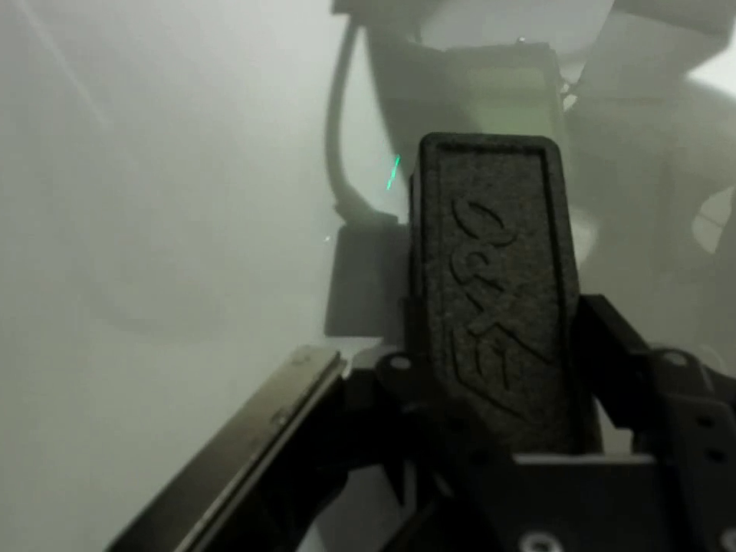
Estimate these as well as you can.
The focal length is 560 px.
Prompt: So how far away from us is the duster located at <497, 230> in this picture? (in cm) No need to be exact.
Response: Approx. 18 centimeters.

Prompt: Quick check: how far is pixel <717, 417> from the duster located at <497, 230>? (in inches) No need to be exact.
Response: Approx. 4 inches.

